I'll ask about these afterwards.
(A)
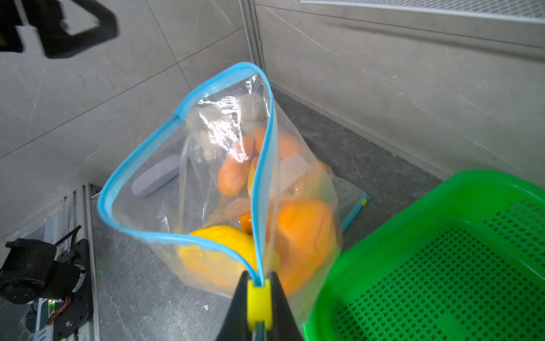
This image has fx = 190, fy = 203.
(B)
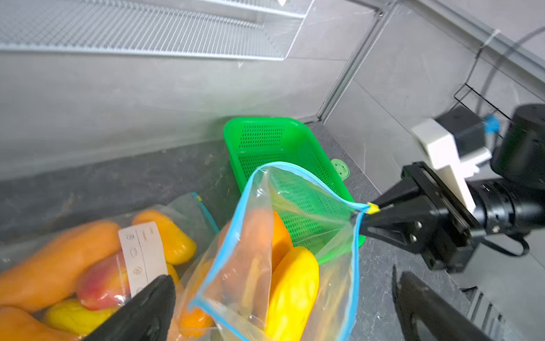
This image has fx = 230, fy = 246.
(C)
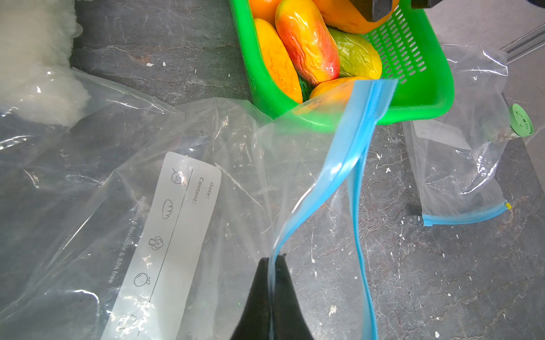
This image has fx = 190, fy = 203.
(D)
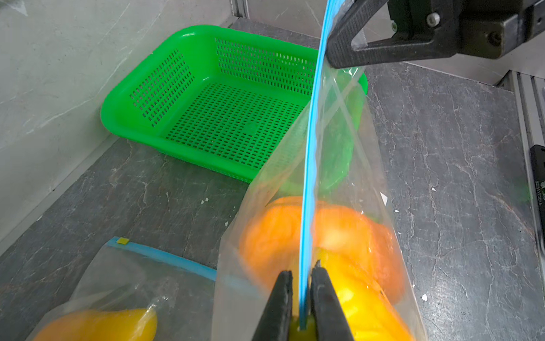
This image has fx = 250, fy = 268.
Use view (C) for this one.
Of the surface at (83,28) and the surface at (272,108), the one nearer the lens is the surface at (272,108).
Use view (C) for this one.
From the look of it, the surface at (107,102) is 188 mm from the camera.
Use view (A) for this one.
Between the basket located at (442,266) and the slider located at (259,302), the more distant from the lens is the basket.
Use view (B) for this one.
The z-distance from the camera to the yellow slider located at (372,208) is 242 mm.
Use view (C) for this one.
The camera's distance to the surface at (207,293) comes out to 174 mm.
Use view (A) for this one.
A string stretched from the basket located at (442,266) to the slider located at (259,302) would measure 380 mm.
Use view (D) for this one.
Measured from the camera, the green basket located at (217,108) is 498 mm away.
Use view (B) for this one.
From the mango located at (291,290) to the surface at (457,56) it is 713 mm.
